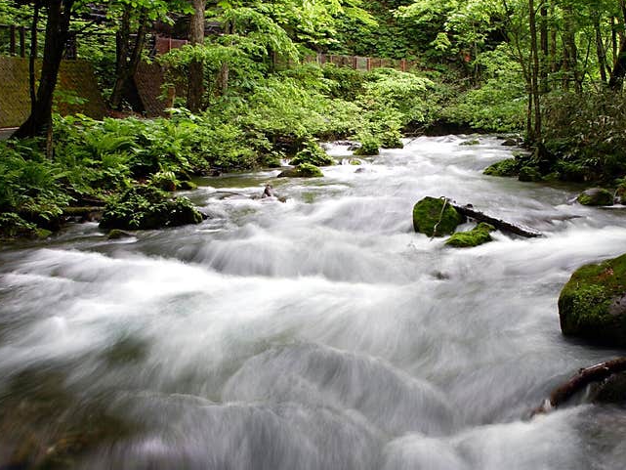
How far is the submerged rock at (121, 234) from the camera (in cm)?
700.4
